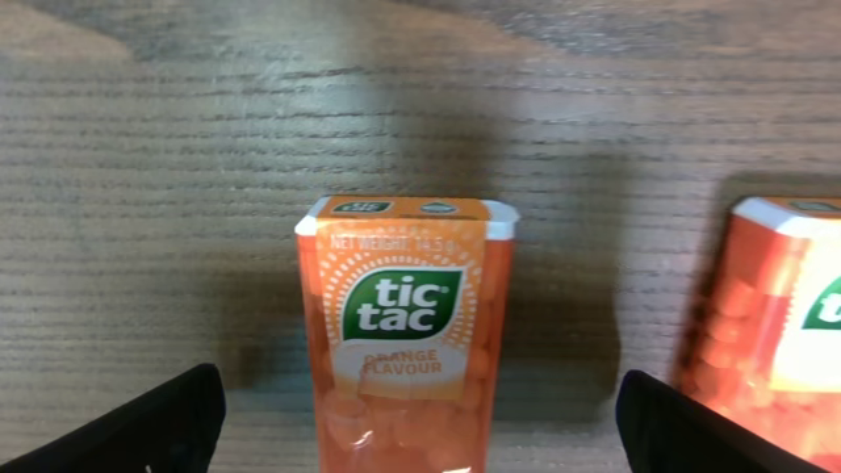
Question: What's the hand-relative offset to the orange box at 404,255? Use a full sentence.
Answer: The end effector reaches the orange box at 404,255 with its fingertips after moving 0.0 inches to the left, 1.5 inches up and 0.2 inches back.

